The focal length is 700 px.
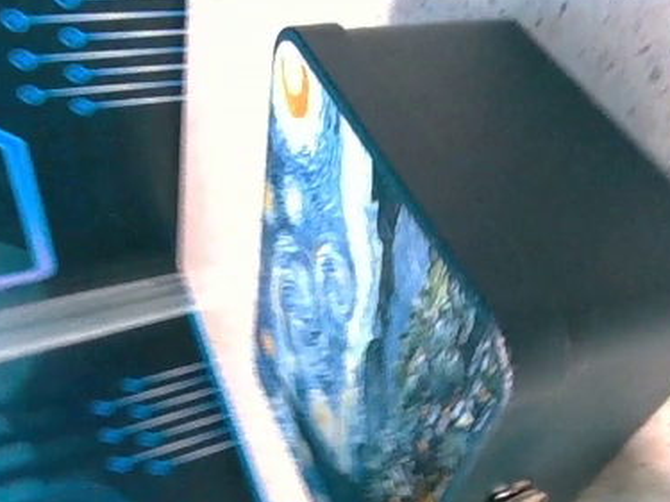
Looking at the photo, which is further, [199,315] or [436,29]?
[199,315]

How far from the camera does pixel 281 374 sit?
28.0cm

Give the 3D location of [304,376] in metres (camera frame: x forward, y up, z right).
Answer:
(0.249, -0.045, -0.011)

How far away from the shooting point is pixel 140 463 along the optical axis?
80.6 centimetres

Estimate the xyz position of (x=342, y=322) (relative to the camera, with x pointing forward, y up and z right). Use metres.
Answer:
(0.206, -0.021, 0.002)

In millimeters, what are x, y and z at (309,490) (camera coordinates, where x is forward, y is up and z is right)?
(270, -95, -10)

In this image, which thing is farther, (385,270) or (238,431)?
(238,431)

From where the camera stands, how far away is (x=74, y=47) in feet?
1.967

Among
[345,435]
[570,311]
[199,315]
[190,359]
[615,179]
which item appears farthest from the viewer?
[190,359]

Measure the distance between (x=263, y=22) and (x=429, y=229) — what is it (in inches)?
12.59

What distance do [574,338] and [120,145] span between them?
63.0 centimetres

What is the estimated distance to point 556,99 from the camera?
0.636 ft

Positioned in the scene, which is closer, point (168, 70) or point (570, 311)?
point (570, 311)

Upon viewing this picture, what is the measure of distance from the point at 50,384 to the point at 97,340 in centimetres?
7.7

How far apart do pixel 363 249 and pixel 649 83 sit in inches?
3.38

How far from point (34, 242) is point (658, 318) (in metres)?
0.734

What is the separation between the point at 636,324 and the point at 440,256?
4.5 cm

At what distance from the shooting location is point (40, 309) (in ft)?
2.811

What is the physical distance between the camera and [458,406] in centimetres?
15.2

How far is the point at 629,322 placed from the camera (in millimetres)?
144

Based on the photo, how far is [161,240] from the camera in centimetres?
84.8

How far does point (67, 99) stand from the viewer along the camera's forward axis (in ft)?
2.097

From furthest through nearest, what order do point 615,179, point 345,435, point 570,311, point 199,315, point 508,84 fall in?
1. point 199,315
2. point 345,435
3. point 508,84
4. point 615,179
5. point 570,311
